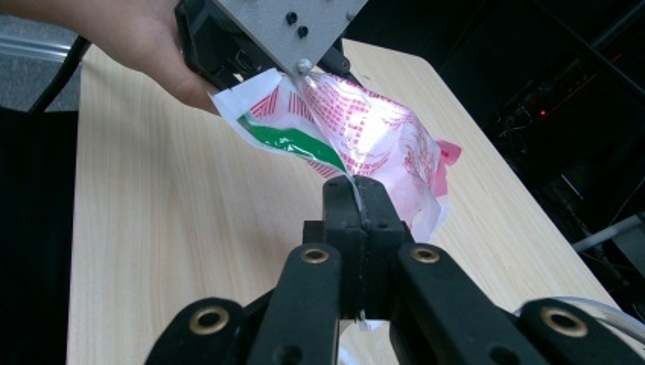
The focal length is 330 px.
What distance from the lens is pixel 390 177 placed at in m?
0.141

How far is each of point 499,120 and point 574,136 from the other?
36.1 centimetres

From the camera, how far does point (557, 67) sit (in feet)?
5.651

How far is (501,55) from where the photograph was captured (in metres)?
1.428

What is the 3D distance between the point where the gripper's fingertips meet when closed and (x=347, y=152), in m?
0.031

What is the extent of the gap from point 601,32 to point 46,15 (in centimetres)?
216.0

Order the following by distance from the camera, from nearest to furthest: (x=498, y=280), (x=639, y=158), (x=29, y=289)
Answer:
(x=29, y=289)
(x=498, y=280)
(x=639, y=158)

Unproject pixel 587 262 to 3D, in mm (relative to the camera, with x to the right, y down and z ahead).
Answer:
(1236, 373, 1524)

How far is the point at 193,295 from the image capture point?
0.236 metres

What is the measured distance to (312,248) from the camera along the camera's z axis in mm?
77

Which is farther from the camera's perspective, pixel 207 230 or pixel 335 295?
pixel 207 230

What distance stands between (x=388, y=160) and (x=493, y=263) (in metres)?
0.324

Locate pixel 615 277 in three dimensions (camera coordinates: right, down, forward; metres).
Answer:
(1.291, 0.420, 1.446)

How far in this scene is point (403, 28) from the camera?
1579mm

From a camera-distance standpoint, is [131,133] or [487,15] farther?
[487,15]

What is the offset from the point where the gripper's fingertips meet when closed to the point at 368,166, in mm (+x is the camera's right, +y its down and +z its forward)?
(11, -13, 27)

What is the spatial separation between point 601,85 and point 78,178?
6.750 ft

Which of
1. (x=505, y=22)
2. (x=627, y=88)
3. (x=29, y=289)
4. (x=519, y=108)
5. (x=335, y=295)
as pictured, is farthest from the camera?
(x=519, y=108)

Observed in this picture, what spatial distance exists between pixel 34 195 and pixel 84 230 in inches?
4.03

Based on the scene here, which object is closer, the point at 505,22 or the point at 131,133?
the point at 131,133

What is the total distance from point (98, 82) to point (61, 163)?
8.5 centimetres

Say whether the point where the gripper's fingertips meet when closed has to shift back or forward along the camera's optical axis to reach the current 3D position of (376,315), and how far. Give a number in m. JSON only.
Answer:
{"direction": "back", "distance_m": 0.028}

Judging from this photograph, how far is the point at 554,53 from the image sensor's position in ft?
4.341

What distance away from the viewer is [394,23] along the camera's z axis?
1.587m

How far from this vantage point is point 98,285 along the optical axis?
0.217 metres

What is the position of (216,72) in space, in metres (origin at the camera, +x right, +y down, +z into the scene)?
(-0.055, -0.057, 0.172)

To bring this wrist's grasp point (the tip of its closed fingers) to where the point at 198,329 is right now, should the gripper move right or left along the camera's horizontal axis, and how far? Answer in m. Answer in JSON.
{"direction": "left", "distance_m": 0.030}
